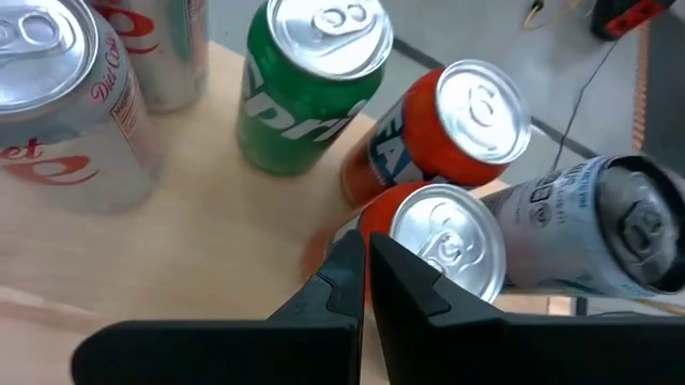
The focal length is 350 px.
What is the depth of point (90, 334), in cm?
19.0
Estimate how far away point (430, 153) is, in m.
0.163
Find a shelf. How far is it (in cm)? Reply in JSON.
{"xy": [161, 257], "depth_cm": 21.1}
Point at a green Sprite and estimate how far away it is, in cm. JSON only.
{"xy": [310, 91], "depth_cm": 14.6}
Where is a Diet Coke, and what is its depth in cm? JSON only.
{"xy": [48, 118], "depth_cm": 10.8}
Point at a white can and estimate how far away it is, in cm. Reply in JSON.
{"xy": [599, 224], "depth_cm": 12.3}
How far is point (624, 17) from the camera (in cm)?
203.7
